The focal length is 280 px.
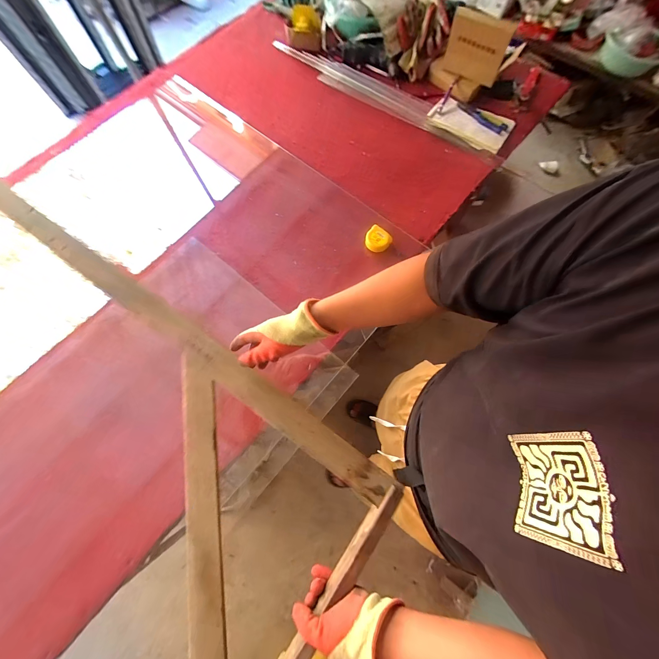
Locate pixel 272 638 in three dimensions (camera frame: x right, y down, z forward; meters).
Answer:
(-0.253, 1.379, 1.245)

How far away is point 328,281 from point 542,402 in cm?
63.4

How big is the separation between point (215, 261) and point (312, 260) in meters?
0.284

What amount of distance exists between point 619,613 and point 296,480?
136.3cm

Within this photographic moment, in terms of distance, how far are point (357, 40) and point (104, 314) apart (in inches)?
57.59

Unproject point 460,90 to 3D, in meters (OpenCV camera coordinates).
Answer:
(0.507, -0.925, 1.079)

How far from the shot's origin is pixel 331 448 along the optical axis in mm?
539

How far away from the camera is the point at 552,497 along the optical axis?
236mm

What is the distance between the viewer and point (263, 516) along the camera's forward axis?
1365 mm

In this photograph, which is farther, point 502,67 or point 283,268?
point 502,67

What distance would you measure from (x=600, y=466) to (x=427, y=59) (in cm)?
161.8

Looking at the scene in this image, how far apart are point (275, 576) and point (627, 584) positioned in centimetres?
159.8

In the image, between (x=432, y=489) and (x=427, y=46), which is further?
(x=427, y=46)

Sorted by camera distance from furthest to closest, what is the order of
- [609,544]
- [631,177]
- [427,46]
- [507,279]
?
[427,46], [507,279], [631,177], [609,544]

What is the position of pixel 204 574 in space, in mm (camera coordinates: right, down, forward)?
(-216, 423, 481)

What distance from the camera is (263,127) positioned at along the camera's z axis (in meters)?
1.002

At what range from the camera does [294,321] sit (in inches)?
19.50

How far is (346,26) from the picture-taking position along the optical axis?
125.6 cm

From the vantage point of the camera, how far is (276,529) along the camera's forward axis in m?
1.367

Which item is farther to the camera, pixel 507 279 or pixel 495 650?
pixel 495 650

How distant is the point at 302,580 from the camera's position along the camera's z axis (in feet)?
4.336

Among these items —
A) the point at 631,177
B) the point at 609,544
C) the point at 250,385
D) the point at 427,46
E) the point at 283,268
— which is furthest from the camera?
the point at 427,46

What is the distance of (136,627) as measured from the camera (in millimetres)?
1255
